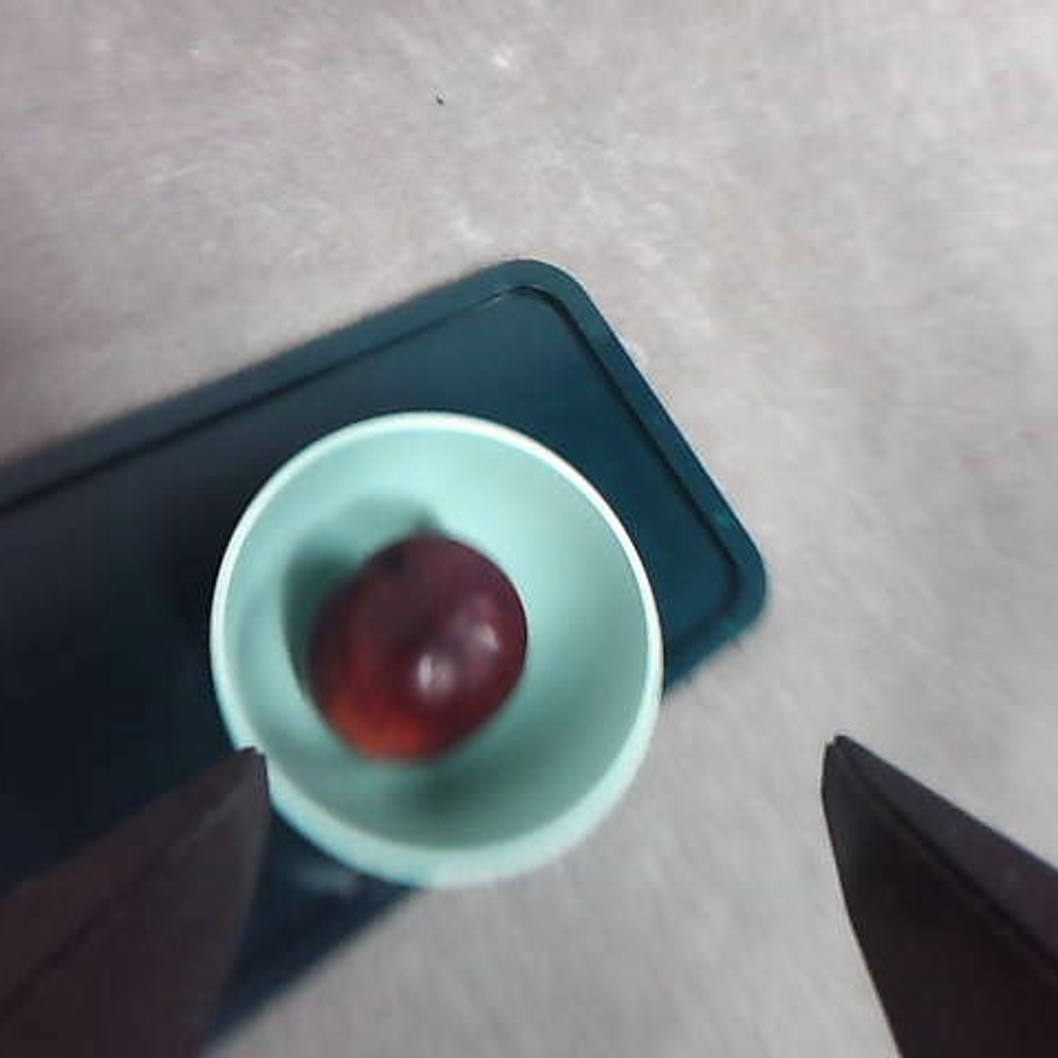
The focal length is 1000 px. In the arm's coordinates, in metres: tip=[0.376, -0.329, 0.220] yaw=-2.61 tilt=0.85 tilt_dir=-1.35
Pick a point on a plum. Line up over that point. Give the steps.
Plum: pixel (419, 644)
Going straight down, the gripper lands at: (336, 905)
Offset right in the image ≈ 0.008 m
Offset up in the image ≈ 0.059 m
Image right, in the arm's axes = (cos(yaw), sin(yaw)) = (cos(-2.61), sin(-2.61)) = (-0.862, -0.507)
Image up, in the arm's axes = (-sin(yaw), cos(yaw)) = (0.507, -0.862)
Move = offset right × image right + offset up × image up = 0.008 × (-0.862, -0.507) + 0.059 × (0.507, -0.862) = (0.023, -0.055) m
Target = tip + move = (0.376, -0.329) + (0.023, -0.055) = (0.399, -0.384) m
Distance to move = √(0.023² + (-0.055)²) = 0.060 m
Lined up before moving (within 0.02 m)? 0.060 ≥ 0.02, so no
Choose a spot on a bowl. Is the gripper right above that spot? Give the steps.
Bowl: pixel (578, 739)
Going straight down, the gripper lands at: (336, 905)
Offset right in the image ≈ 0.060 m
Offset up in the image ≈ 0.043 m
Image right, in the arm's axes = (cos(yaw), sin(yaw)) = (cos(-2.61), sin(-2.61)) = (-0.862, -0.507)
Image up, in the arm's axes = (-sin(yaw), cos(yaw)) = (0.507, -0.862)
Move = offset right × image right + offset up × image up = 0.060 × (-0.862, -0.507) + 0.043 × (0.507, -0.862) = (-0.030, -0.067) m
Target = tip + move = (0.376, -0.329) + (-0.030, -0.067) = (0.346, -0.396) m
Distance to move = √((-0.030)² + (-0.067)²) = 0.073 m
Lined up (within 0.02 m)? 0.073 ≥ 0.02, so no
